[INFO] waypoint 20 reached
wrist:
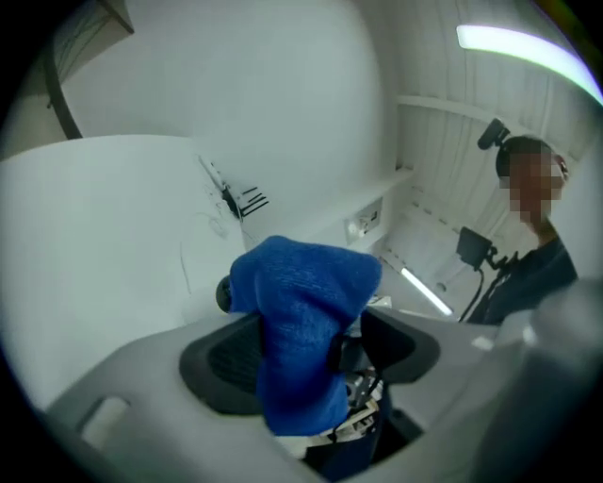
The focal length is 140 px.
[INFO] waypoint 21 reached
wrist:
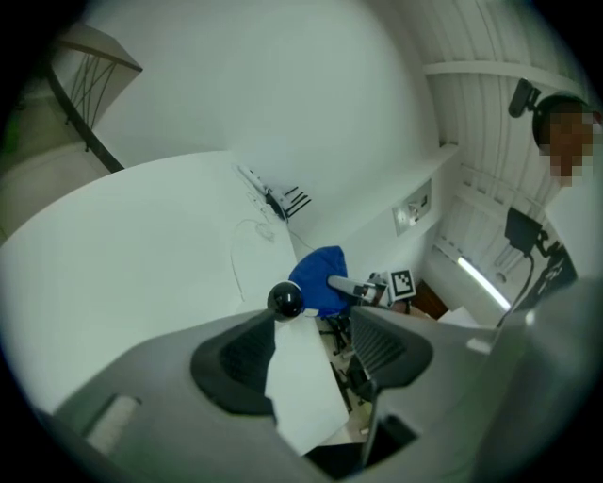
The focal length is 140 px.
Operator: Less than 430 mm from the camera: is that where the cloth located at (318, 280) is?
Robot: yes
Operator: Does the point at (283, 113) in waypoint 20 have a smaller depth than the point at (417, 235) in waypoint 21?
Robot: yes
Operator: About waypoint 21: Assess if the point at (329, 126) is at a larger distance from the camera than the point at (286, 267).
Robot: yes
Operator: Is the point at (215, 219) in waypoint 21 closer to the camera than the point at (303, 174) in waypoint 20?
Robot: yes
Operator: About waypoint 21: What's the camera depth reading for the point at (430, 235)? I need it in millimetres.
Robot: 2094
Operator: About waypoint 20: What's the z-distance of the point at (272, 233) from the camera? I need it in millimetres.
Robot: 1325
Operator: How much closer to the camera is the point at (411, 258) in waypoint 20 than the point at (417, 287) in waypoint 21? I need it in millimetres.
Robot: 852
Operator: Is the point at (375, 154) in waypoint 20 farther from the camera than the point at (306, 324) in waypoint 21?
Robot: yes
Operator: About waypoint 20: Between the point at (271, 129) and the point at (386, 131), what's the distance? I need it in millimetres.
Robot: 1219
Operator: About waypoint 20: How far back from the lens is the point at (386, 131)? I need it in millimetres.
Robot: 1167
